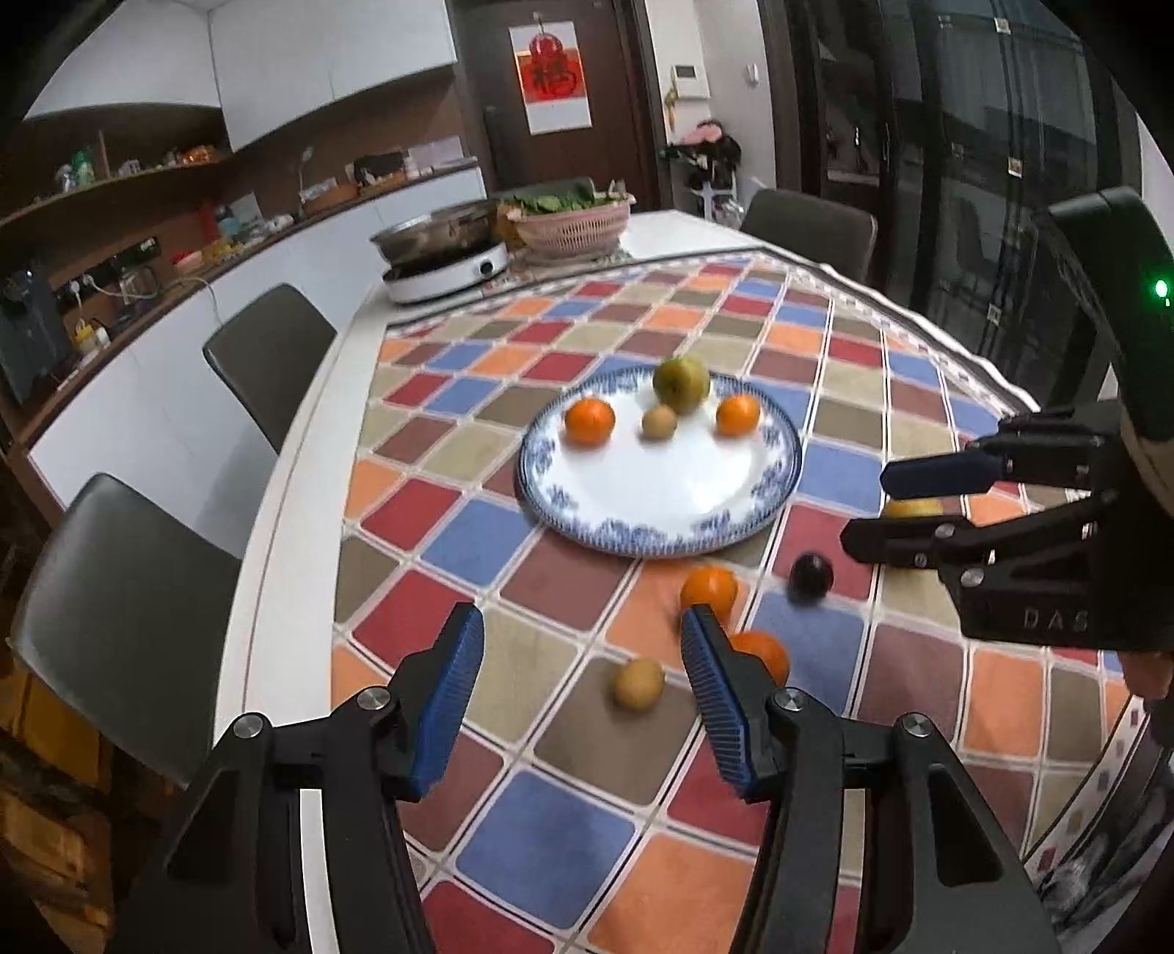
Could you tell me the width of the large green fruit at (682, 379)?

I'd say 4.6 cm.

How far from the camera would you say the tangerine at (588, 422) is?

It's roughly 34.7 cm from the lens.

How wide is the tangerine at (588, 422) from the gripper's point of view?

roughly 4.0 cm

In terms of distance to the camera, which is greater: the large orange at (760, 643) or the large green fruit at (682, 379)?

The large green fruit is further away.

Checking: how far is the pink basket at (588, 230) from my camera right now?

69.5 cm from the camera.

